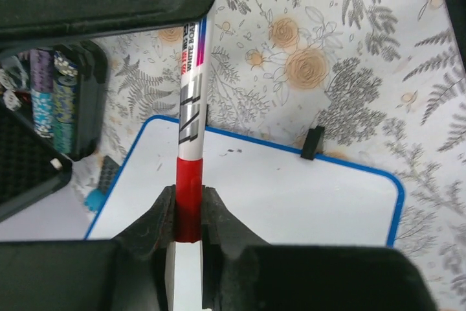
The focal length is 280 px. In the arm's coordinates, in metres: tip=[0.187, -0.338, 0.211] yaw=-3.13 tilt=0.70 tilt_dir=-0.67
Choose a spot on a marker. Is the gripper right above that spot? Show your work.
Marker: at (193, 103)
Spot straight below the gripper: (295, 107)
Error right in the picture: about 0.016 m, after correcting for the viewing angle (in raw pixels, the point is left of the landing spot)
Error up in the picture: about 0.056 m
Picture right, in the arm's axes = (cos(yaw), sin(yaw)) = (cos(-3.13), sin(-3.13)) = (-1.000, -0.012)
Picture up, in the arm's axes = (-sin(yaw), cos(yaw)) = (0.012, -1.000)
Move = error right * picture right + error up * picture up = 0.016 * (-1.000, -0.012) + 0.056 * (0.012, -1.000) = (-0.015, -0.056) m
Target = tip + move = (0.187, -0.338) + (-0.015, -0.056) = (0.172, -0.394) m
Length of the move = sqrt((-0.015)^2 + (-0.056)^2) = 0.058 m
Lined up (within 0.02 m)? 0.058 >= 0.02, so no
